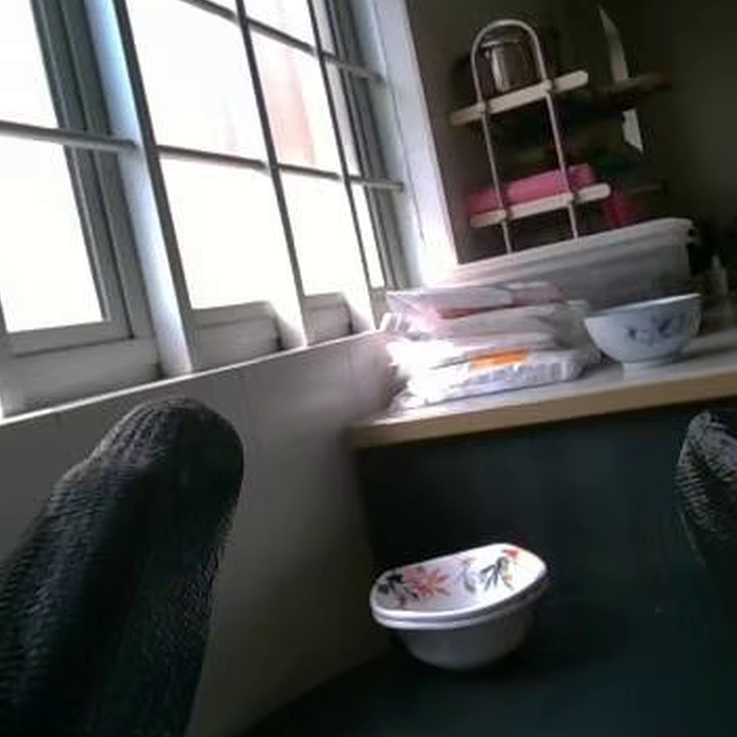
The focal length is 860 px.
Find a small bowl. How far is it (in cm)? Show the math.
Location: (643, 334)
Opposite edges: (595, 343), (698, 324)
Size in pixels = sqrt((698 - 595)**2 + (343 - 324)**2) = 105 px
Physical size ~ 9.7 cm
Depth = focal length * physical size / size in pixels = 860 * 9.7 / 105 = 79.4 cm
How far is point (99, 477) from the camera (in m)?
0.075
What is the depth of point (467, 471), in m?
0.812
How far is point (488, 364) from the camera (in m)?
0.863
